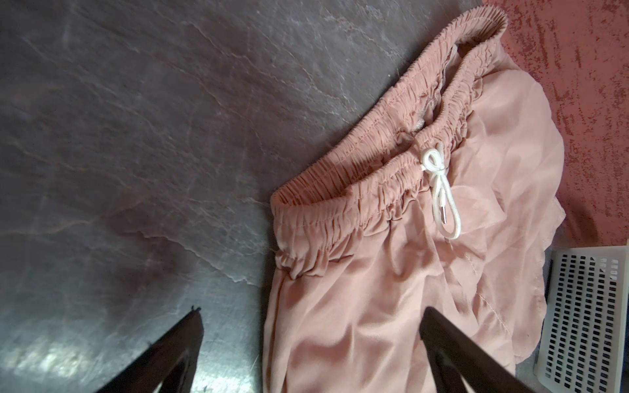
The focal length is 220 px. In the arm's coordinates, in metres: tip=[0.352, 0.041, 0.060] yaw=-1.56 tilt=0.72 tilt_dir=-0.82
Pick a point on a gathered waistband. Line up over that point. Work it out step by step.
Gathered waistband: pixel (317, 193)
Spot straight below the gripper: (273, 290)
Error right in the image ≈ 0.035 m
Error up in the image ≈ 0.052 m
Image right, in the arm's axes = (cos(yaw), sin(yaw)) = (cos(-1.56), sin(-1.56)) = (0.011, -1.000)
Image up, in the arm's axes = (-sin(yaw), cos(yaw)) = (1.000, 0.011)
Move = error right × image right + error up × image up = 0.035 × (0.011, -1.000) + 0.052 × (1.000, 0.011) = (0.052, -0.034) m
Target = tip + move = (0.352, 0.041) + (0.052, -0.034) = (0.404, 0.007) m
Distance to move = √(0.052² + (-0.034)²) = 0.062 m
Lined up before the move (within 0.02 m)? 0.062 ≥ 0.02, so no
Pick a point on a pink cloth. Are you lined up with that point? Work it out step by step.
Pink cloth: pixel (368, 262)
Spot straight below the gripper: (273, 290)
Error right in the image ≈ 0.068 m
Error up in the image ≈ 0.005 m
Image right, in the arm's axes = (cos(yaw), sin(yaw)) = (cos(-1.56), sin(-1.56)) = (0.011, -1.000)
Image up, in the arm's axes = (-sin(yaw), cos(yaw)) = (1.000, 0.011)
Move = error right × image right + error up × image up = 0.068 × (0.011, -1.000) + 0.005 × (1.000, 0.011) = (0.006, -0.068) m
Target = tip + move = (0.352, 0.041) + (0.006, -0.068) = (0.358, -0.027) m
Distance to move = √(0.006² + (-0.068)²) = 0.068 m
Lined up (within 0.02 m)? 0.068 ≥ 0.02, so no
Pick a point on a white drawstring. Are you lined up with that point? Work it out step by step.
White drawstring: pixel (433, 165)
Spot straight below the gripper: (273, 290)
Error right in the image ≈ 0.133 m
Error up in the image ≈ 0.073 m
Image right, in the arm's axes = (cos(yaw), sin(yaw)) = (cos(-1.56), sin(-1.56)) = (0.011, -1.000)
Image up, in the arm's axes = (-sin(yaw), cos(yaw)) = (1.000, 0.011)
Move = error right × image right + error up × image up = 0.133 × (0.011, -1.000) + 0.073 × (1.000, 0.011) = (0.074, -0.132) m
Target = tip + move = (0.352, 0.041) + (0.074, -0.132) = (0.426, -0.091) m
Distance to move = √(0.074² + (-0.132)²) = 0.151 m
Lined up (within 0.02 m)? 0.151 ≥ 0.02, so no
